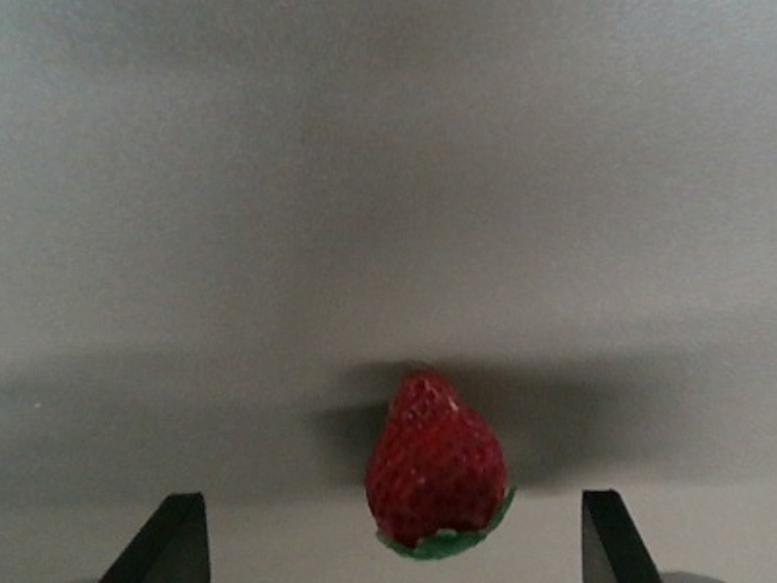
Give me the depth of the strawberry. (in m) Format: JSON -> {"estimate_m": 0.150}
What does the strawberry measure across? (in m) Format: JSON -> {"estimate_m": 0.029}
